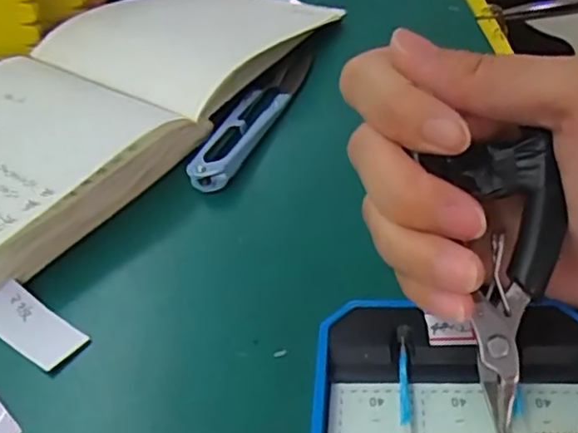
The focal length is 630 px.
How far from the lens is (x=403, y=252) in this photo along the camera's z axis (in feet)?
0.570

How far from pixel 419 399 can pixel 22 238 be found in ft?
0.515

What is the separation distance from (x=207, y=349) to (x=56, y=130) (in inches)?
5.25

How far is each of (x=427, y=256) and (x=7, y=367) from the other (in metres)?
0.151

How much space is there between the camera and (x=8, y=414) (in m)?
0.209

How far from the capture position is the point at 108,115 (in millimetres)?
315

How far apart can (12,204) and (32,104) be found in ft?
0.253

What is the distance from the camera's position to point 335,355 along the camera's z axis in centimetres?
20.6

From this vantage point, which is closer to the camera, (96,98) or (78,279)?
(78,279)

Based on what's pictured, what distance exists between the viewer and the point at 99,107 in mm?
320

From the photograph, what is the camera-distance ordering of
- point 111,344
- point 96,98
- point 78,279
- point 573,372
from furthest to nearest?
point 96,98
point 78,279
point 111,344
point 573,372

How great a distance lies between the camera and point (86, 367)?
22.2 centimetres

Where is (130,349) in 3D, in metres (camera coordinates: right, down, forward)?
(-0.056, 0.048, 0.229)

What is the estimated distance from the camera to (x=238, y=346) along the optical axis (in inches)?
8.86

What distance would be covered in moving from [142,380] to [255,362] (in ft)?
0.127

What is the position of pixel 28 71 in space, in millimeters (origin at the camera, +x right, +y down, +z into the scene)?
(-134, -74, 349)

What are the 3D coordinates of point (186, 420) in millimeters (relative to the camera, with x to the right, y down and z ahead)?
(-32, 66, 202)

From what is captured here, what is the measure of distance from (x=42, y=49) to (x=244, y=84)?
12.8 centimetres

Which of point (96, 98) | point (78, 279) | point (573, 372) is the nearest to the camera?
point (573, 372)

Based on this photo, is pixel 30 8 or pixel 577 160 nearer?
pixel 577 160

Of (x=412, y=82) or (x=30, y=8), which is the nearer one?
(x=412, y=82)

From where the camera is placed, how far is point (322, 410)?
0.194 metres

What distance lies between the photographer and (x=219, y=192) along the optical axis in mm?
286
